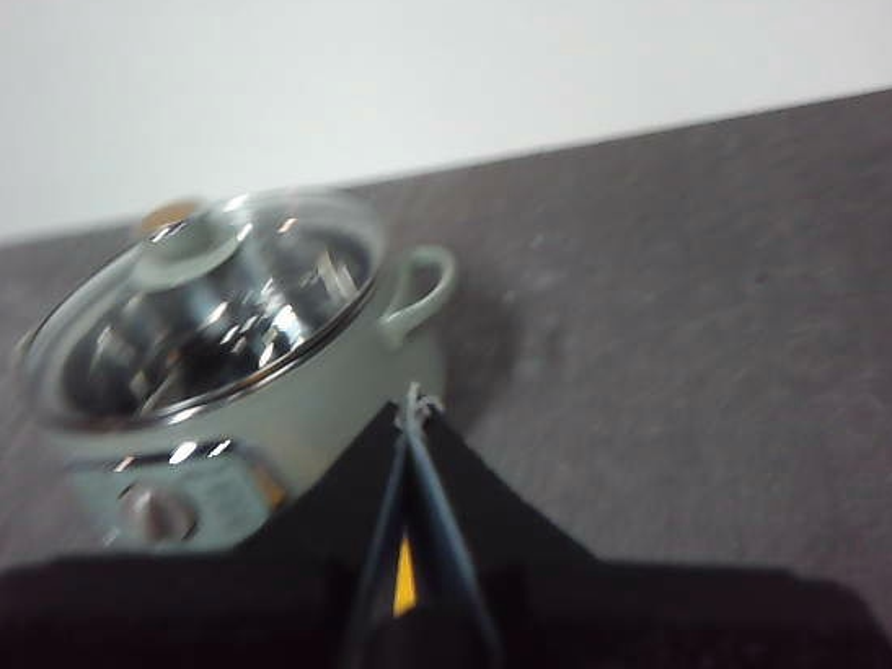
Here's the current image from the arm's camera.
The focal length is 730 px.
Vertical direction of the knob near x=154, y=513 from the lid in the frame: down
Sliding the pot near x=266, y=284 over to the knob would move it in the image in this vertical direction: down.
